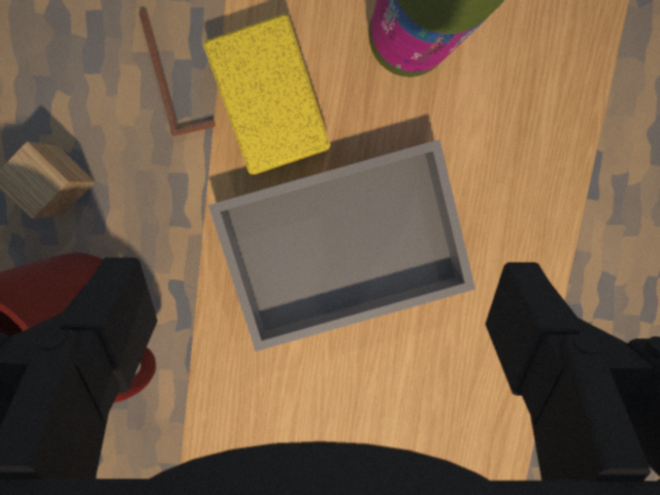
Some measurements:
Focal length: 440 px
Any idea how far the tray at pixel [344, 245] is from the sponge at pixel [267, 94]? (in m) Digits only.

0.119

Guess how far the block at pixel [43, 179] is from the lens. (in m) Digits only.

0.284

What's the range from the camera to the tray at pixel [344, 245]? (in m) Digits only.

0.328

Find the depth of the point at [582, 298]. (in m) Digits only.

0.345

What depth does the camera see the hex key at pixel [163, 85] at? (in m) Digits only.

0.306

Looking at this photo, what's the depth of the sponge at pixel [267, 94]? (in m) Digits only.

0.290

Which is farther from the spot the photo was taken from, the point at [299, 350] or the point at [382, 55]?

point at [299, 350]

